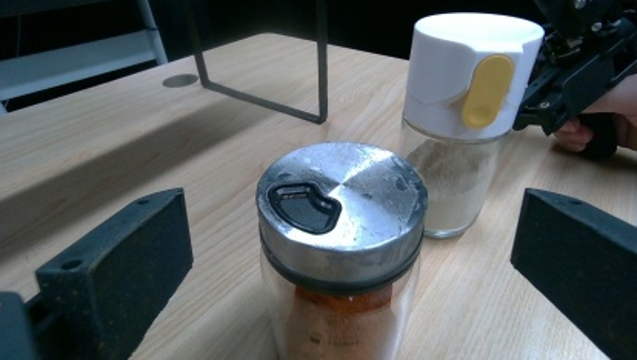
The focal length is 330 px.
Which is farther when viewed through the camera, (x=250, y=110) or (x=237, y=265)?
(x=250, y=110)

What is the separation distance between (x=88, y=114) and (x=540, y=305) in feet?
1.066

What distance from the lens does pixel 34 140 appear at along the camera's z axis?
9.21 inches

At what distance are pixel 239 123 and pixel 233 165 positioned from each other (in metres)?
0.055

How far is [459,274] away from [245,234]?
0.099 metres

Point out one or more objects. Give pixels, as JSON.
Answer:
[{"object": "shaker", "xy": [463, 119]}]

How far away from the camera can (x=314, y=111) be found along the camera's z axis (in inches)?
10.18

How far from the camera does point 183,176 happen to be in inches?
7.68

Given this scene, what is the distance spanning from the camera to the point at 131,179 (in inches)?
7.62

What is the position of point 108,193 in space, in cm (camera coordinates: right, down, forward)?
(-11.7, 0.7, 18.4)

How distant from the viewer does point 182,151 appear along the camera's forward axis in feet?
0.713

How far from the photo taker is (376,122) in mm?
241

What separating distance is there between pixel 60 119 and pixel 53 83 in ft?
3.595

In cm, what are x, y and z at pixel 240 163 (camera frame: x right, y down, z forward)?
(-4.7, -1.0, 20.3)

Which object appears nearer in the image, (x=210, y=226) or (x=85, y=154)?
(x=210, y=226)

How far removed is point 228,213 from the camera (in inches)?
6.62

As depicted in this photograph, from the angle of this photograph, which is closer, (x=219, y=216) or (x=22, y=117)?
(x=219, y=216)

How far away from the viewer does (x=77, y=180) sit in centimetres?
19.4
